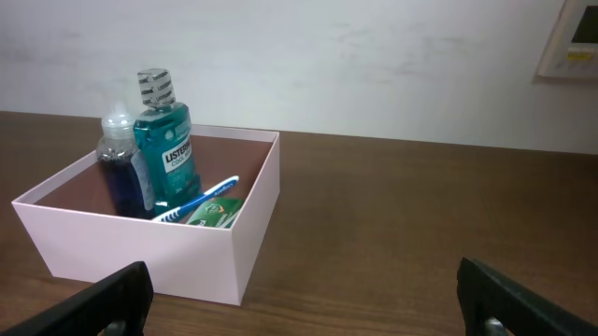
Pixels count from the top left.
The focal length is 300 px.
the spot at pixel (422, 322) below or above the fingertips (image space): below
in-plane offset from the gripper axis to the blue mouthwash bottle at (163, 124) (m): left 0.144, down 0.022
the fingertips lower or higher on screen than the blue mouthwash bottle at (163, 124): lower
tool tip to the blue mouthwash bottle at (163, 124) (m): 0.280
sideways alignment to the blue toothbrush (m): left 0.145
